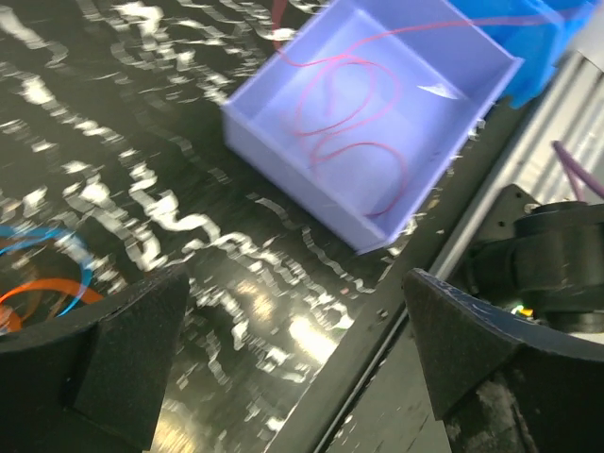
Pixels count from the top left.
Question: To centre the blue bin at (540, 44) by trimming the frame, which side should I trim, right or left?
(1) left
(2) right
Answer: 1

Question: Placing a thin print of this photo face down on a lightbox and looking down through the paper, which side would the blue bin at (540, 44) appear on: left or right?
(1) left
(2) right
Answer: 1

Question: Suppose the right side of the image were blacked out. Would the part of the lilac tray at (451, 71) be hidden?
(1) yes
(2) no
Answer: 1

